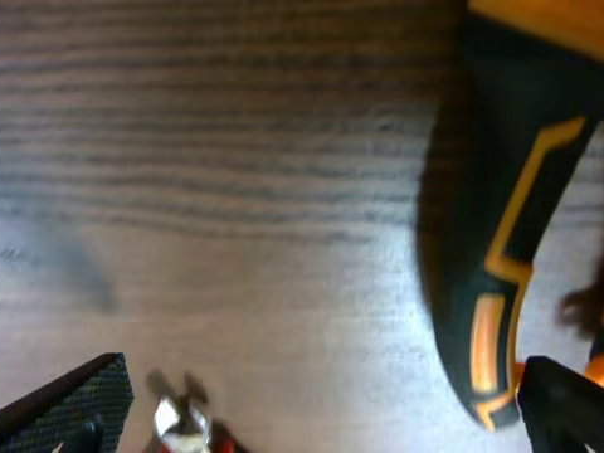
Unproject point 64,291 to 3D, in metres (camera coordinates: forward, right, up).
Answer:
(0.106, -0.060, -0.017)

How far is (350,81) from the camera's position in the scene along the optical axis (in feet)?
0.241

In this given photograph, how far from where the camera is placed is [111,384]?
91 millimetres

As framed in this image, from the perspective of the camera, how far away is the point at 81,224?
0.094 metres

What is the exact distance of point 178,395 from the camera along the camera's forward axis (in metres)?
0.130

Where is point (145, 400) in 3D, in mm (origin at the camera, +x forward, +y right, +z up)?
(133, -50, -56)

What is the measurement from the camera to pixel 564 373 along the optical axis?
7.8 cm

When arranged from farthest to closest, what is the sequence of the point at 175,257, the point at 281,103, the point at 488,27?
the point at 175,257 > the point at 281,103 > the point at 488,27

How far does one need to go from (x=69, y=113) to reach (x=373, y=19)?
0.194ft

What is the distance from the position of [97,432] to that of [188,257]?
0.040m

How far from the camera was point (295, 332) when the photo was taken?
0.112 metres

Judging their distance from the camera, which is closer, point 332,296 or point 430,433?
point 332,296

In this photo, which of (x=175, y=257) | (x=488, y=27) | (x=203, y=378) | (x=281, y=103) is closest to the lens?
(x=488, y=27)

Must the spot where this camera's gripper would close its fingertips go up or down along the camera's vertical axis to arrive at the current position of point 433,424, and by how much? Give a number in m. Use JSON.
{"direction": "down", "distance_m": 0.032}

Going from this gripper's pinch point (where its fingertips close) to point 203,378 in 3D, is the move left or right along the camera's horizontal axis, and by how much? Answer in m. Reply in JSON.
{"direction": "left", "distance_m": 0.034}

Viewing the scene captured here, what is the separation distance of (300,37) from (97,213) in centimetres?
5.8

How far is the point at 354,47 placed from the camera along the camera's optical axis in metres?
0.070

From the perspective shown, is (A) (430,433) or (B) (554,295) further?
(A) (430,433)

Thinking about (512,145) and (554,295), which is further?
(554,295)

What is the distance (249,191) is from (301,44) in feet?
0.103

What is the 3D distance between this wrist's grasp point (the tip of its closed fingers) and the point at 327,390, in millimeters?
35

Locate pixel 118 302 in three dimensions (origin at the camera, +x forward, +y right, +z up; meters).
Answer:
(0.108, -0.047, -0.020)

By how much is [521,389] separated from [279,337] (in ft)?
0.200

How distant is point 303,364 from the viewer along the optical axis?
0.119m

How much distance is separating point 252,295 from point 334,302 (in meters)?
0.021

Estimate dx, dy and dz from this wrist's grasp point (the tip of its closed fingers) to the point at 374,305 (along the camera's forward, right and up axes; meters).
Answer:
(0.010, 0.015, 0.014)

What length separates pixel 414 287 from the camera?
101mm
